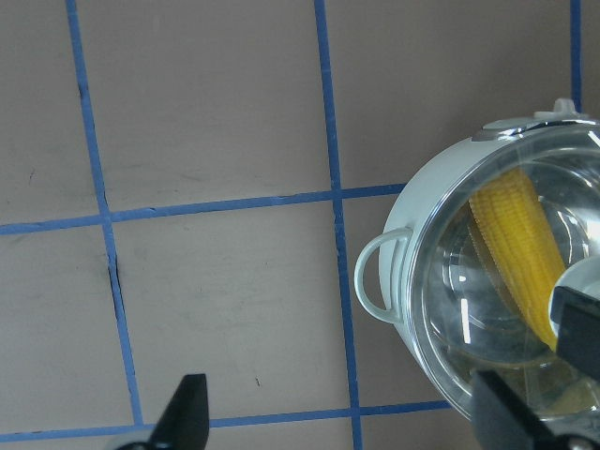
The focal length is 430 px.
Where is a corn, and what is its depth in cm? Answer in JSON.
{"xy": [520, 244], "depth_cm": 35.0}
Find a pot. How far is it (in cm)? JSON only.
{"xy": [413, 234], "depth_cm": 32.4}
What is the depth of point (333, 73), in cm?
42.4
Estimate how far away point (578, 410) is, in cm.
34.6
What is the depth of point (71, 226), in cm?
45.0
